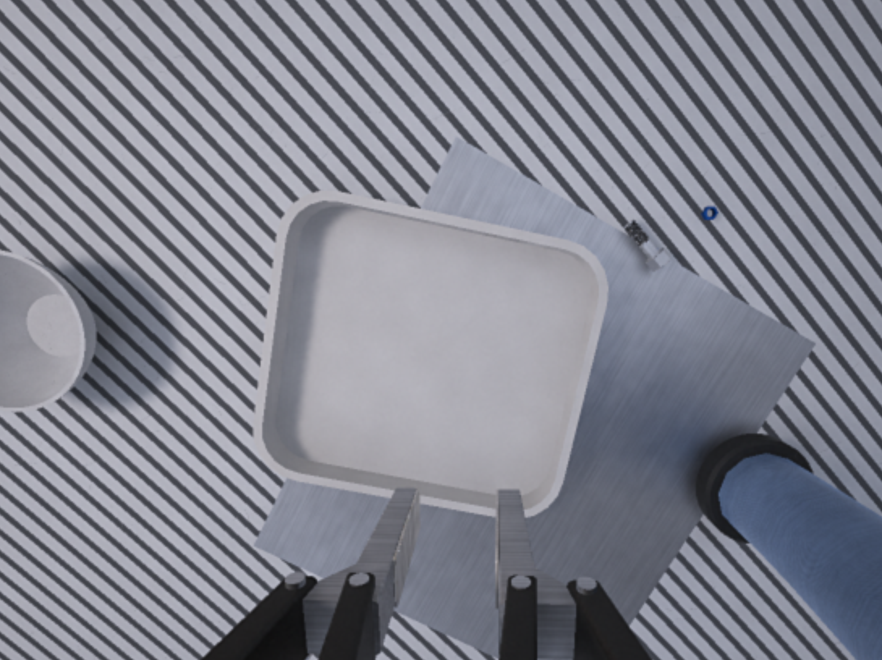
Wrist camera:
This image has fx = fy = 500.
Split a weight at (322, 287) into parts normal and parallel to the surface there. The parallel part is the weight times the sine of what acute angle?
approximately 0°
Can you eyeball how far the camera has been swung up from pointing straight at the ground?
approximately 7°
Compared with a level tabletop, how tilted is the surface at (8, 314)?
approximately 50°
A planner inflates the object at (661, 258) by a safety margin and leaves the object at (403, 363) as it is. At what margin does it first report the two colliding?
approximately 1.3 inches
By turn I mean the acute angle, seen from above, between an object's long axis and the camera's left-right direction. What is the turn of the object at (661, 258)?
approximately 47°
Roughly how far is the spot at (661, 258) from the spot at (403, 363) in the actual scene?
approximately 8.3 inches
